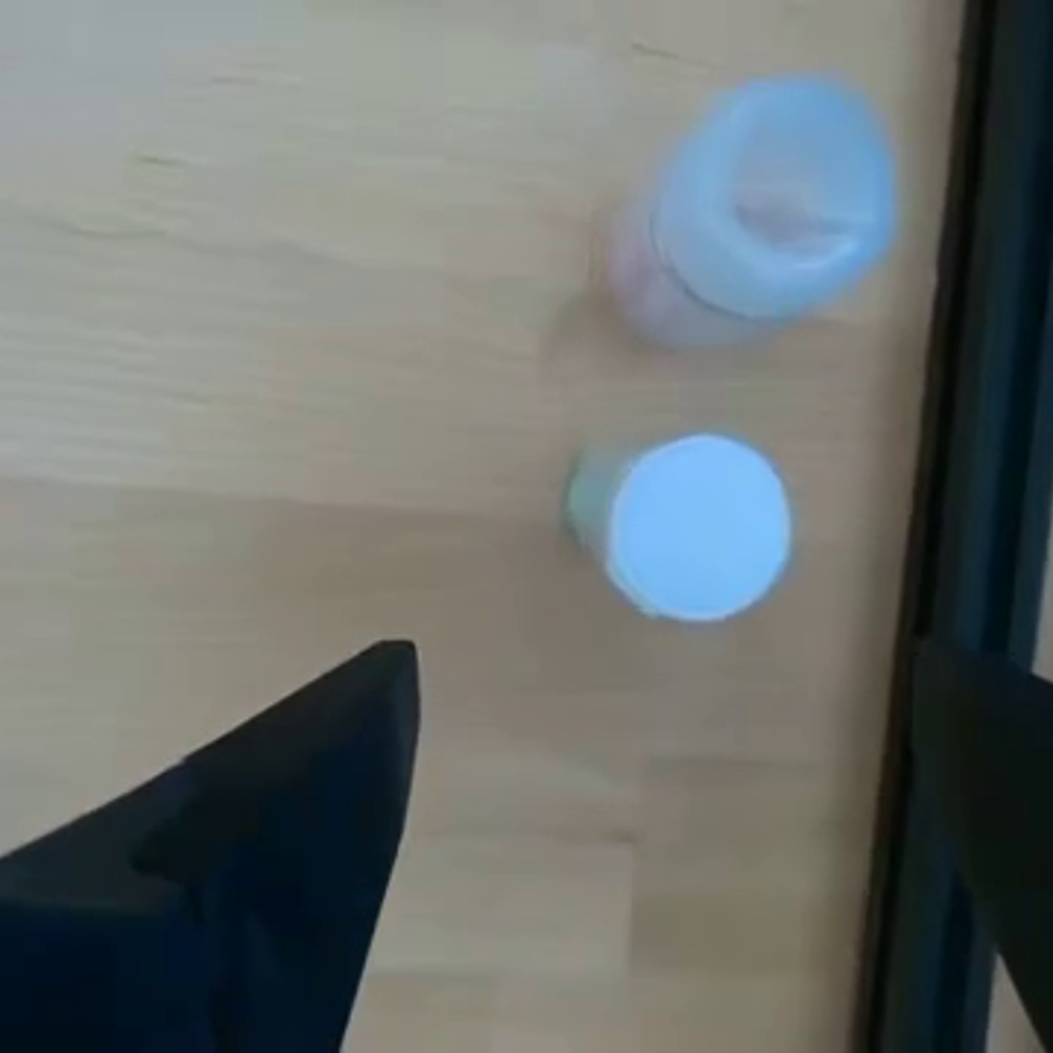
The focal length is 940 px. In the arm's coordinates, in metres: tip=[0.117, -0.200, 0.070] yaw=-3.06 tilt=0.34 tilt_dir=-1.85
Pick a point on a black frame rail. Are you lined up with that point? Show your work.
Black frame rail: at (1010, 440)
Spot straight below the gripper: (586, 594)
Offset right in the picture ≈ 0.081 m
Offset up in the picture ≈ 0.031 m
Picture right, in the arm's axes = (cos(yaw), sin(yaw)) = (cos(-3.06), sin(-3.06)) = (-0.997, -0.082)
Picture up, in the arm's axes = (-sin(yaw), cos(yaw)) = (0.082, -0.997)
Move = offset right × picture right + offset up × picture up = 0.081 × (-0.997, -0.082) + 0.031 × (0.082, -0.997) = (-0.078, -0.038) m
Goal = tip + move = (0.117, -0.200) + (-0.078, -0.038) = (0.039, -0.238) m
Distance to move = √((-0.078)² + (-0.038)²) = 0.087 m
Lined up (within 0.02 m)? 0.087 ≥ 0.02, so no
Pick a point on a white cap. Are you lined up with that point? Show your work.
White cap: at (694, 527)
Spot straight below the gripper: (586, 594)
Offset right in the picture ≈ 0.007 m
Offset up in the picture ≈ 0.016 m
Picture right, in the arm's axes = (cos(yaw), sin(yaw)) = (cos(-3.06), sin(-3.06)) = (-0.997, -0.082)
Picture up, in the arm's axes = (-sin(yaw), cos(yaw)) = (0.082, -0.997)
Move = offset right × picture right + offset up × picture up = 0.007 × (-0.997, -0.082) + 0.016 × (0.082, -0.997) = (-0.006, -0.017) m
Goal = tip + move = (0.117, -0.200) + (-0.006, -0.017) = (0.111, -0.217) m
Distance to move = √((-0.006)² + (-0.017)²) = 0.018 m
Lined up (within 0.02 m)? 0.018 < 0.02, so yes
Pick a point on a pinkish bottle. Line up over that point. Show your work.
Pinkish bottle: at (756, 214)
Spot straight below the gripper: (586, 594)
Offset right in the picture ≈ 0.016 m
Offset up in the picture ≈ 0.060 m
Picture right, in the arm's axes = (cos(yaw), sin(yaw)) = (cos(-3.06), sin(-3.06)) = (-0.997, -0.082)
Picture up, in the arm's axes = (-sin(yaw), cos(yaw)) = (0.082, -0.997)
Move = offset right × picture right + offset up × picture up = 0.016 × (-0.997, -0.082) + 0.060 × (0.082, -0.997) = (-0.011, -0.061) m
Goal = tip + move = (0.117, -0.200) + (-0.011, -0.061) = (0.106, -0.261) m
Distance to move = √((-0.011)² + (-0.061)²) = 0.062 m
Lined up before the move (within 0.02 m)? 0.062 ≥ 0.02, so no
